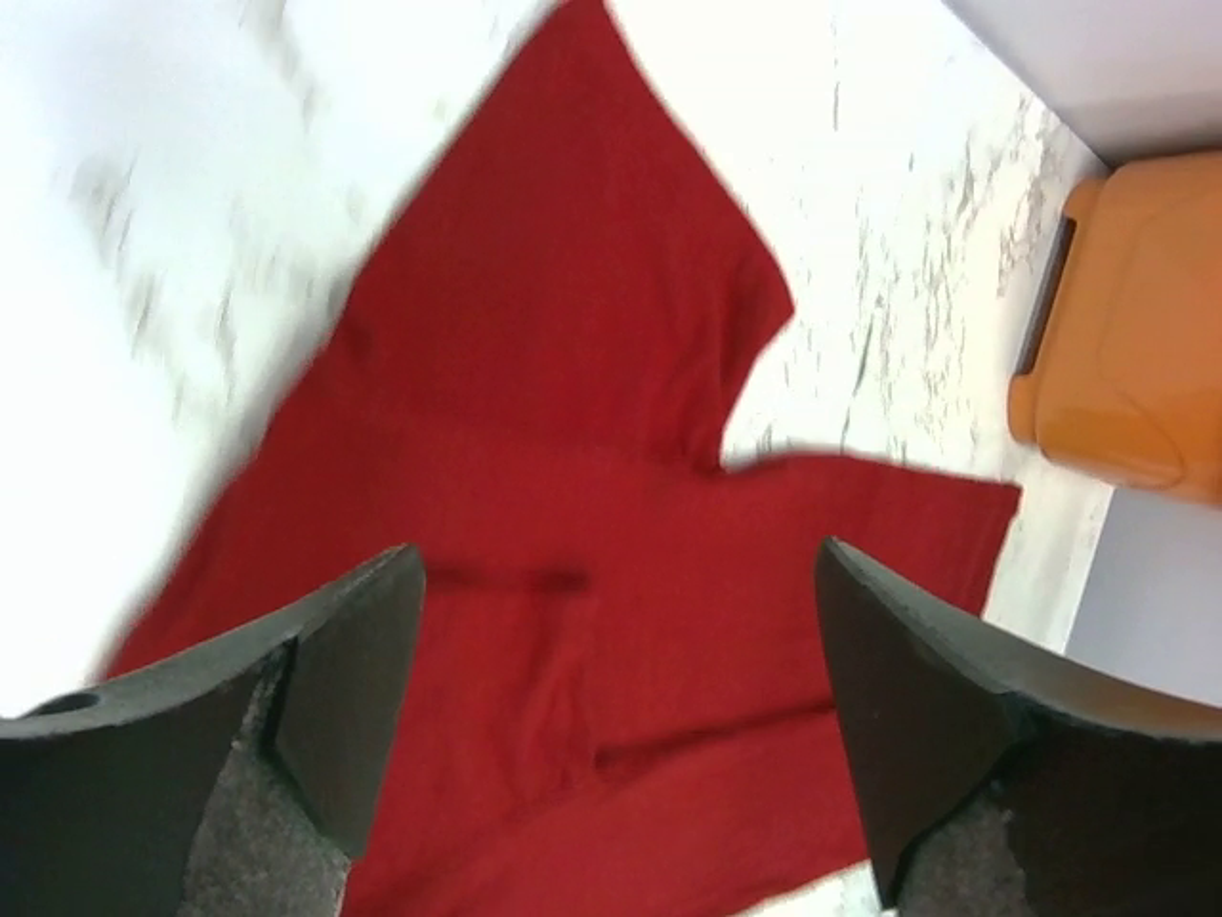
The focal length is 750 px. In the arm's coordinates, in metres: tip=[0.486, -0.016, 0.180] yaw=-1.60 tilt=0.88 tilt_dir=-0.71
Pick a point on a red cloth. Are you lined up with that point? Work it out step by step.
Red cloth: pixel (617, 746)
Spot straight below the gripper: (353, 431)
Offset right in the picture ≈ 0.128 m
Offset up in the picture ≈ -0.190 m
Picture right, in the arm's axes = (cos(yaw), sin(yaw)) = (cos(-1.60), sin(-1.60)) = (-0.029, -1.000)
Picture up, in the arm's axes = (-sin(yaw), cos(yaw)) = (1.000, -0.029)
Move = offset right × picture right + offset up × picture up = 0.128 × (-0.029, -1.000) + (-0.190) × (1.000, -0.029) = (-0.194, -0.122) m
Target = tip + move = (0.486, -0.016) + (-0.194, -0.122) = (0.292, -0.138) m
Length of the move = √((-0.194)² + (-0.122)²) = 0.229 m
Lined up (within 0.02 m)? 0.229 ≥ 0.02, so no
